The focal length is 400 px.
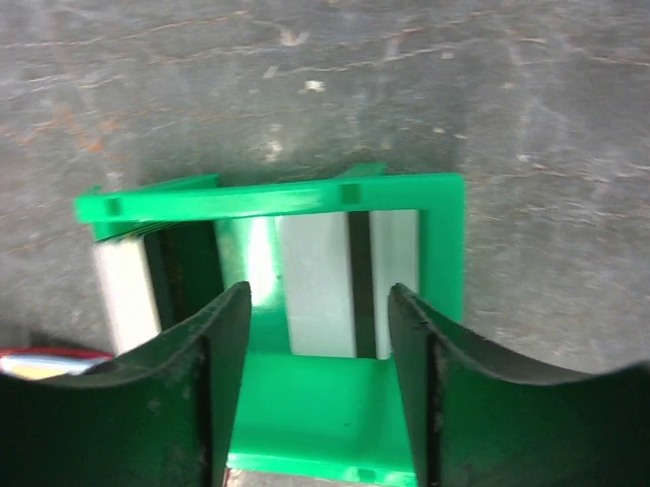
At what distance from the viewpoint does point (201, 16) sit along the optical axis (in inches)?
7.79

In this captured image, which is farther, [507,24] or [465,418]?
[507,24]

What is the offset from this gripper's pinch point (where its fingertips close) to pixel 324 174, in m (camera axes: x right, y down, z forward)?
(0.003, -0.055, 0.058)

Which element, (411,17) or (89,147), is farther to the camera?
(89,147)

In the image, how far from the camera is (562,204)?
0.616ft

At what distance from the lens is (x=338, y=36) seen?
18.7 cm

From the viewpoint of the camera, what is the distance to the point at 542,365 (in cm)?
7.4

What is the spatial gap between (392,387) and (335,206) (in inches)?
4.04

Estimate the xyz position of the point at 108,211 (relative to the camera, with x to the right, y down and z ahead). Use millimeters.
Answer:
(-85, -13, 157)

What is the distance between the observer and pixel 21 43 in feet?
0.727

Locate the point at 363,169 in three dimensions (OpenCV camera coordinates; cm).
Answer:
(1.9, -3.6, 19.1)

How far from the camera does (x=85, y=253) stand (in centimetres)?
25.2

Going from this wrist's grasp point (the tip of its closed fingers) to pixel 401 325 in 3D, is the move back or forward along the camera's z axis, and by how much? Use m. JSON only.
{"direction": "back", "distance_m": 0.025}

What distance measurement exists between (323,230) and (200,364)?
0.104 m

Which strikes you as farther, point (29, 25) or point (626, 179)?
point (29, 25)

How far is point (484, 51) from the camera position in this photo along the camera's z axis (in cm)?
17.7

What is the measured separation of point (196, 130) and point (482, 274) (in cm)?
17.0

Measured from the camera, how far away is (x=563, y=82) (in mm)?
174

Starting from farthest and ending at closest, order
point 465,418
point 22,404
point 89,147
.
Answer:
1. point 89,147
2. point 465,418
3. point 22,404

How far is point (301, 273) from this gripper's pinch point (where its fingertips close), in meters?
0.048

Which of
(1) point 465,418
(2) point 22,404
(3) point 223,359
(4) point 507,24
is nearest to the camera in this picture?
(2) point 22,404

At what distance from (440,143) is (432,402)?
13.5 centimetres

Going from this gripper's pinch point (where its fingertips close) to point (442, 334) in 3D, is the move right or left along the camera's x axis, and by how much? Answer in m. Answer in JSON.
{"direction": "right", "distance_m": 0.030}

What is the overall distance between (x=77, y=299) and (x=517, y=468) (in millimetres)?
283

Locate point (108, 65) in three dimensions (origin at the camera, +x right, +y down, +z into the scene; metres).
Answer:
(-0.117, -0.098, 0.215)

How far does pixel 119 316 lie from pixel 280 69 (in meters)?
0.142

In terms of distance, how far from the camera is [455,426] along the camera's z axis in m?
0.075
